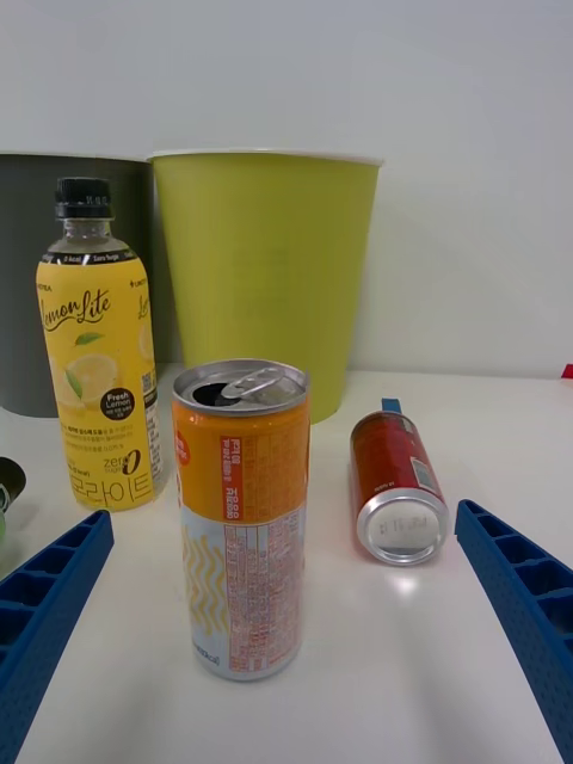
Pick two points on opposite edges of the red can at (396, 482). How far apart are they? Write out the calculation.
Actual size ~ 5.4 cm
Edge pixels: (351, 486), (435, 479)
Size in pixels = sqrt((435 - 351)**2 + (486 - 479)**2) = 84 px
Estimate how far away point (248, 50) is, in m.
0.453
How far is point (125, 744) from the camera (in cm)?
18.1
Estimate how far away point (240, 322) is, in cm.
38.5
